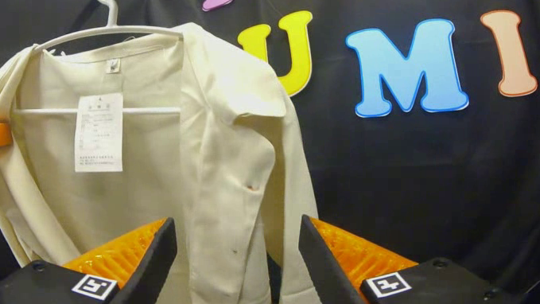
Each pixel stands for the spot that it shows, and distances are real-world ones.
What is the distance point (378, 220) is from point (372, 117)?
1.159 feet

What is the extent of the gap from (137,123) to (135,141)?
0.021 metres

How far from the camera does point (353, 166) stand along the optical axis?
2.360 feet

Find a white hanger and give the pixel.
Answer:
(113, 16)

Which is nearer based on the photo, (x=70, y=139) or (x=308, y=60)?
(x=70, y=139)

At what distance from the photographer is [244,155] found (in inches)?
8.80

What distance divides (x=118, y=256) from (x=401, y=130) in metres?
0.702

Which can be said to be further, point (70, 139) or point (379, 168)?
point (379, 168)

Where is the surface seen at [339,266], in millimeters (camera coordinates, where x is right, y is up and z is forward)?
(32, -58, 99)

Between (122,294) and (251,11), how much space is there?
951 mm

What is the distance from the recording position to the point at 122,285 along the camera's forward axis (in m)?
0.074

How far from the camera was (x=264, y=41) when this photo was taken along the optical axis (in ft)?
2.574

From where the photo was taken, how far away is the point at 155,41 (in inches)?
8.68

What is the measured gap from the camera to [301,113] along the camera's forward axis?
76.6cm

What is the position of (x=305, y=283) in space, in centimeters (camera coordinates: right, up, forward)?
(5.0, -18.9, 27.8)

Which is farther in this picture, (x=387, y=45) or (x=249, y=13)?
(x=249, y=13)

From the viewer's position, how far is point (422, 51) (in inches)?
22.03

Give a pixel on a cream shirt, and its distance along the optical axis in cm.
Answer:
[172, 173], 25.1 cm

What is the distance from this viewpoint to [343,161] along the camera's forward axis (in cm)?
73.2
